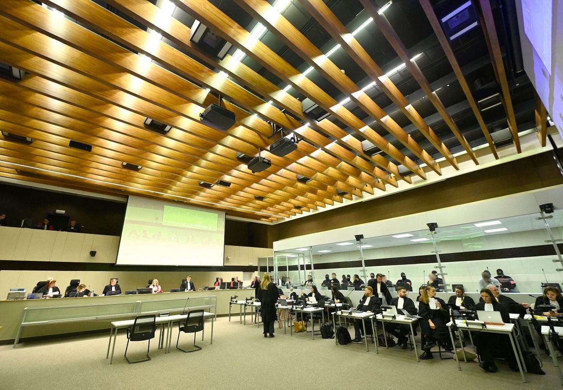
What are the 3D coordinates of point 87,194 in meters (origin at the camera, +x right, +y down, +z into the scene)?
(-7.73, -0.03, 9.66)

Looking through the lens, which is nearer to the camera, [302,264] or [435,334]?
[435,334]

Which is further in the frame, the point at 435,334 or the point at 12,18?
the point at 435,334

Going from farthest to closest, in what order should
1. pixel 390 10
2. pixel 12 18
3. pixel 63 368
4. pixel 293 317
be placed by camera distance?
pixel 293 317
pixel 63 368
pixel 390 10
pixel 12 18

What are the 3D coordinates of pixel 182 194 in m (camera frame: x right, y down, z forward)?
(-3.84, -0.01, 9.41)

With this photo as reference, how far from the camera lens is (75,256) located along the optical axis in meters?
8.92

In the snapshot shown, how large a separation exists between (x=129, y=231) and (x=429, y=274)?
33.9ft

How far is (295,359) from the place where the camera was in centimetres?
465

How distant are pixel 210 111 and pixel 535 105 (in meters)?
6.75

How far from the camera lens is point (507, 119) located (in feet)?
18.7

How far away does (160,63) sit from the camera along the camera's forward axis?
350cm

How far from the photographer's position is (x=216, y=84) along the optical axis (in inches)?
156

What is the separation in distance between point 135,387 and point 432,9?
6242 mm

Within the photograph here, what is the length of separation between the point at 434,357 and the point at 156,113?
7074mm

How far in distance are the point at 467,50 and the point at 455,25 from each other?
0.90 meters

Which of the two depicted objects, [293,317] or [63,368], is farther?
[293,317]

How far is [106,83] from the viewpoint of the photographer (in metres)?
3.80

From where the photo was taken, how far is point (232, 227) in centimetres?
1427

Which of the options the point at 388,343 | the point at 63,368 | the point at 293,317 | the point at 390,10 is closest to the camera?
the point at 390,10

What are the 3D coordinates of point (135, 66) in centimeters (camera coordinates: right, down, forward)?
(-220, -193, 364)

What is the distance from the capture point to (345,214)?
10945mm

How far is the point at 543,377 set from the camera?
354 centimetres

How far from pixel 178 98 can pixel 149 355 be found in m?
5.31
